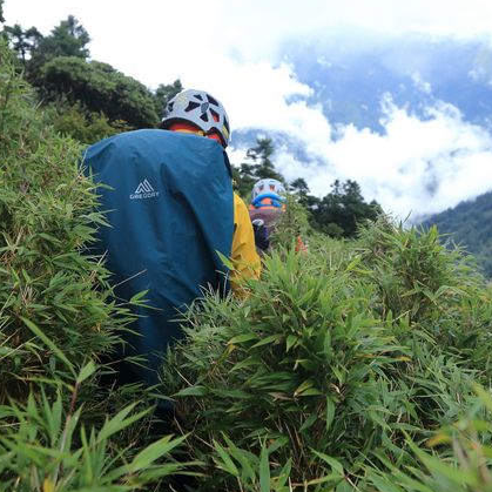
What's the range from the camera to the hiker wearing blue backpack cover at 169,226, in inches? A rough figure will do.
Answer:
67 in
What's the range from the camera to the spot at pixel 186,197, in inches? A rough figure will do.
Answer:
68 in
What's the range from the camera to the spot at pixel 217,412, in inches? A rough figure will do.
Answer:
49 in
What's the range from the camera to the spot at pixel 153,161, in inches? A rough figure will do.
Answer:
67 in
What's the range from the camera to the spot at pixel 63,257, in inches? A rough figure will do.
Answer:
55 in
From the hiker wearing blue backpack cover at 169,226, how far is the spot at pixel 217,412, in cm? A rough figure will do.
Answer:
67 cm
